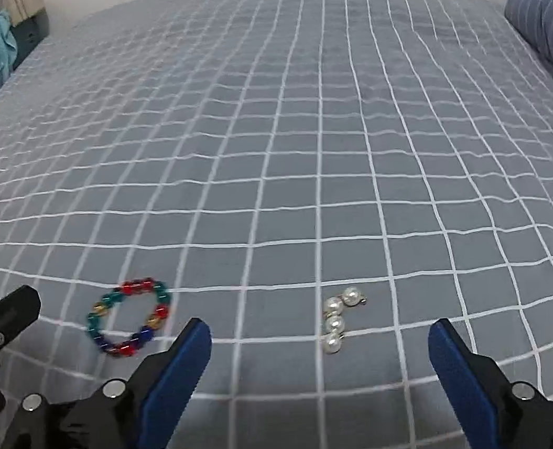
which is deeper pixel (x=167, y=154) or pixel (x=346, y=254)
pixel (x=167, y=154)
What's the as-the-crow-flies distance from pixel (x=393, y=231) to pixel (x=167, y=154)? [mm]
238
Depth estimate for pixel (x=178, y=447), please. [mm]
143
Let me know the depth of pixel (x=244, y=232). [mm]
245
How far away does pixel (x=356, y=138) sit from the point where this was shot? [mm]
319
